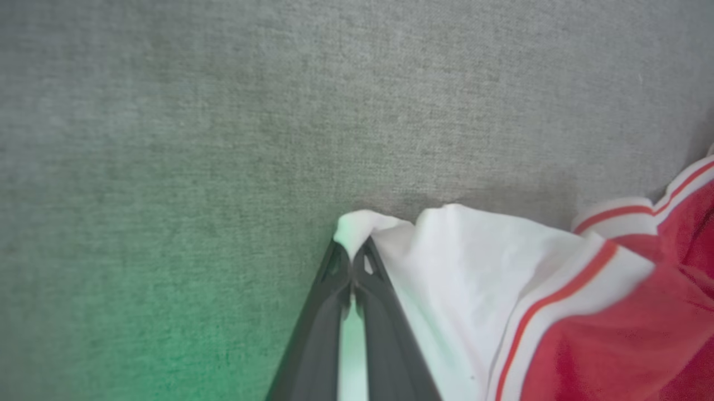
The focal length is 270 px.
**If you stretched a string from the spot at pixel (208, 223) straight to the spot at pixel (452, 238), how long would it be?**
7.9 cm

**Please give distance of the spot at pixel (141, 110) from the spot at pixel (318, 254).**
6.3 cm

**Tell me the distance from the viewpoint to the spot at pixel (452, 238).**
9.7 cm

**How far from the camera would you say the spot at pixel (635, 49) is?**
11.5 cm

**Judging from the image, how far is the spot at pixel (635, 49) from the spot at pixel (330, 328)?**
17.3 cm

**From this vantage point, how far off is the spot at pixel (208, 223)?**
7.6 cm

**What is the distance between the camera and the spot at pixel (318, 254)?**
8.6 cm

**From where this photo was taken, how far away is the spot at pixel (330, 328)?**
6.2 cm

